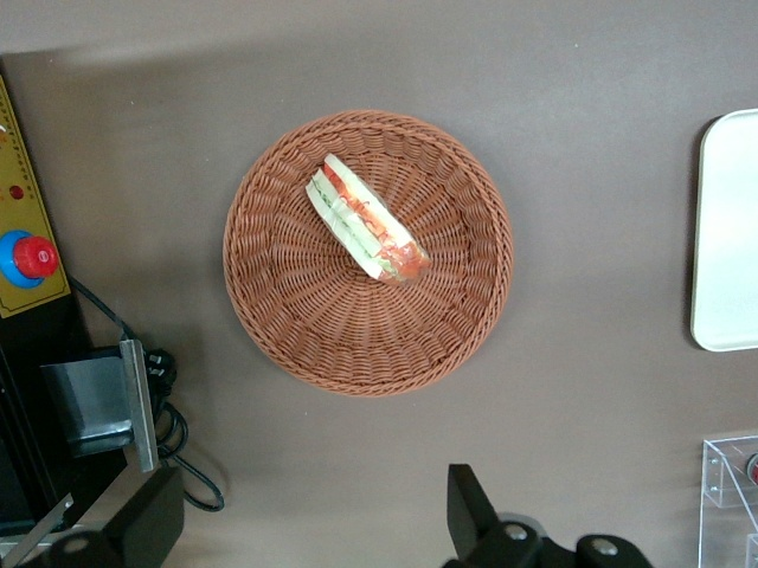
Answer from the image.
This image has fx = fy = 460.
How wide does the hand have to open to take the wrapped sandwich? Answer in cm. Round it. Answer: Around 5 cm
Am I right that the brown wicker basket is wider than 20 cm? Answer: Yes
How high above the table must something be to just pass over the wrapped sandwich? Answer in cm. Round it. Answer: Around 13 cm
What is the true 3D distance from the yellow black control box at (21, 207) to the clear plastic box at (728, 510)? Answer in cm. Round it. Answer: Around 91 cm
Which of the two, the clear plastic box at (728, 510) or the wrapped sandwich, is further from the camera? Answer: The clear plastic box
